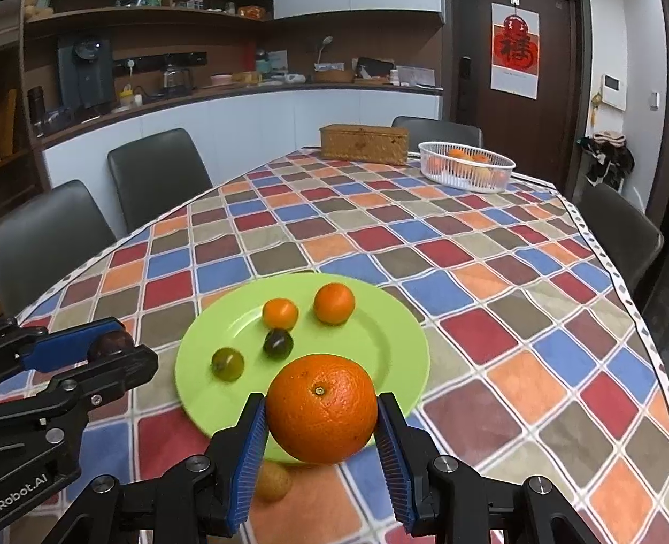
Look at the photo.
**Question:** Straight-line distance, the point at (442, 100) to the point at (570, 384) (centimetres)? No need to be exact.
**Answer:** 192 centimetres.

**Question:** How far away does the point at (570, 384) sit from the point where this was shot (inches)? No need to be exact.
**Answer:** 10 inches.

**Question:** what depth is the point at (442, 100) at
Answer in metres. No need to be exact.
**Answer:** 1.73 metres.

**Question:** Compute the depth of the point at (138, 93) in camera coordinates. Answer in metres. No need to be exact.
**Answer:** 1.26 metres.

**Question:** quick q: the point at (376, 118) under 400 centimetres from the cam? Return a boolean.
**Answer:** True

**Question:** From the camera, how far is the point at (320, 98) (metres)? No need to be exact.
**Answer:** 1.86 metres.

